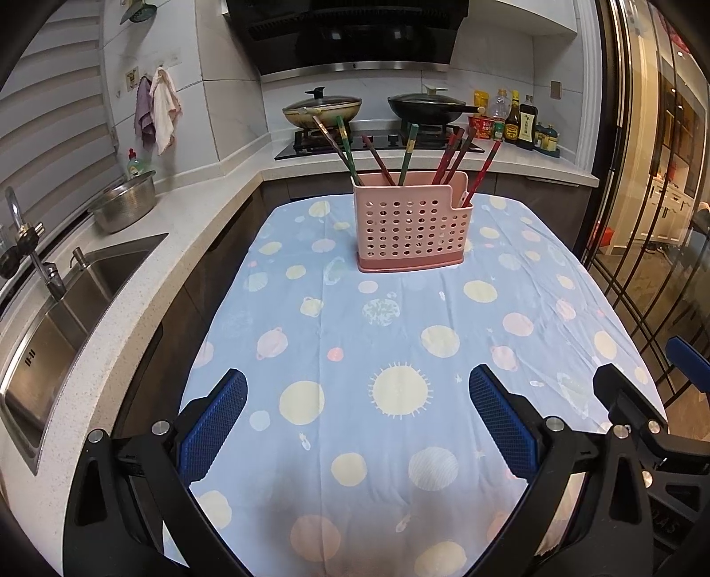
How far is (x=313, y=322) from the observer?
1.203ft

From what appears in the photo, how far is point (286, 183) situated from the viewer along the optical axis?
827 millimetres

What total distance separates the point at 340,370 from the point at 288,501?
0.529 ft

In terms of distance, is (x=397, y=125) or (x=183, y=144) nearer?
(x=183, y=144)

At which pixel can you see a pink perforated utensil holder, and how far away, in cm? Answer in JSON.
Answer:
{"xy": [411, 224], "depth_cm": 38.7}

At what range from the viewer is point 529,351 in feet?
0.984

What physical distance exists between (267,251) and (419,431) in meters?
0.412

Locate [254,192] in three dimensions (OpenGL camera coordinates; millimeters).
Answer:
(-311, 294, -763)

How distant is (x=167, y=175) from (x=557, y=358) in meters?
1.197

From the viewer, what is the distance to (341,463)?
0.740 ft

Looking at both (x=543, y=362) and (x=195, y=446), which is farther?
(x=543, y=362)

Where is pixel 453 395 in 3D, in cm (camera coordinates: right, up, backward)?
(10.8, -11.9, -27.2)

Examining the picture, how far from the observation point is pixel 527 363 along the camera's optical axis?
288 mm

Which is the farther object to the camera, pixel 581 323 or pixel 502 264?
pixel 502 264

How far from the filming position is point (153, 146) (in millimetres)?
668

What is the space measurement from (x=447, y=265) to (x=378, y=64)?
110.3 centimetres

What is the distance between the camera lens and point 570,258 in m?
0.441

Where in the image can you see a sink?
[57,311]

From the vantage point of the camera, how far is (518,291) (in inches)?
15.09

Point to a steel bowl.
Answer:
[124,203]
